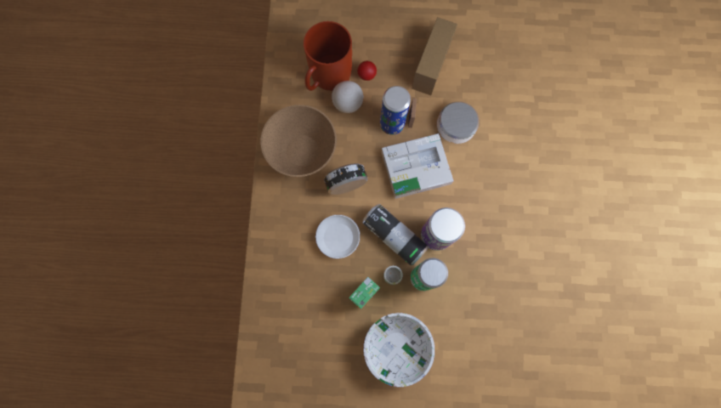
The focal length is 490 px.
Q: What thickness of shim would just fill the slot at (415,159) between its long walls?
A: 0.033m.
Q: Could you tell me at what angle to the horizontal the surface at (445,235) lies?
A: 2 deg.
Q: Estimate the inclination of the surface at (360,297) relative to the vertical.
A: 90 deg.
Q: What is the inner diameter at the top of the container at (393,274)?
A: 0.031m.
